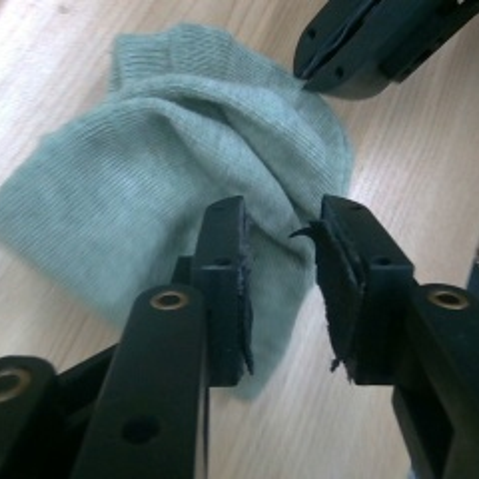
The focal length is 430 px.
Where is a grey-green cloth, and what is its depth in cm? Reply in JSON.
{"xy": [206, 130], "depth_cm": 9.3}
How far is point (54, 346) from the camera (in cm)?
11.7
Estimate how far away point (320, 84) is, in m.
0.115
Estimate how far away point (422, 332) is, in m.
0.063
